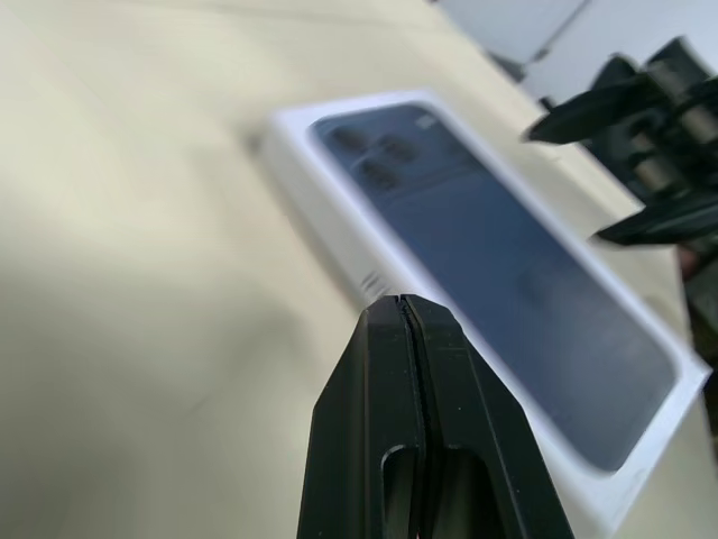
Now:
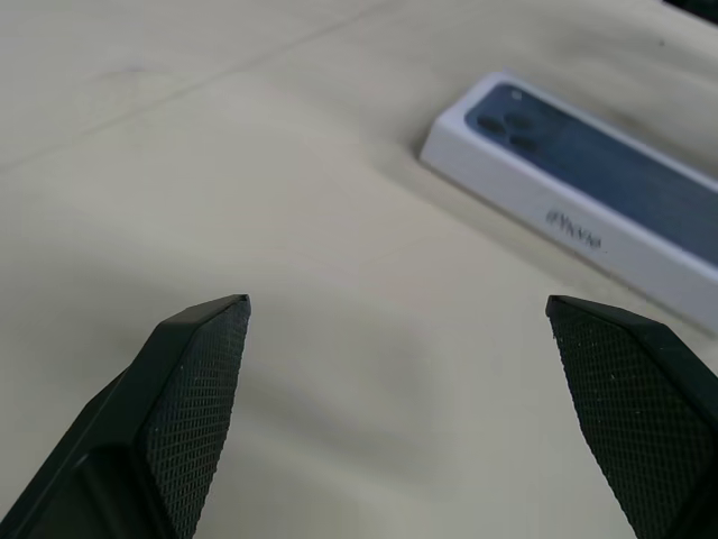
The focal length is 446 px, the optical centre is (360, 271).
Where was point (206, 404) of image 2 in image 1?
on the gripper
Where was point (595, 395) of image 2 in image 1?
on the gripper
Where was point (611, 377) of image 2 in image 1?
on the gripper
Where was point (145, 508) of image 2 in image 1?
on the gripper
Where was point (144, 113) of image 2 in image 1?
out of view
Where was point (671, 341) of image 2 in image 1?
on the gripper
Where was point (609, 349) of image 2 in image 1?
on the gripper
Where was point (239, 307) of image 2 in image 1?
on the gripper
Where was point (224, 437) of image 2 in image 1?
on the gripper
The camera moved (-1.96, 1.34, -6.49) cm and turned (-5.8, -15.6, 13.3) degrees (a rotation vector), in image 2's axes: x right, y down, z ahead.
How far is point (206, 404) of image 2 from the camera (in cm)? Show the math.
In image 1: it moves with the camera, so can't triangulate
Depth ≈ 7.5 cm
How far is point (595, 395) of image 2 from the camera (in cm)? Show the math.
In image 1: it moves with the camera, so can't triangulate
Depth ≈ 8.3 cm
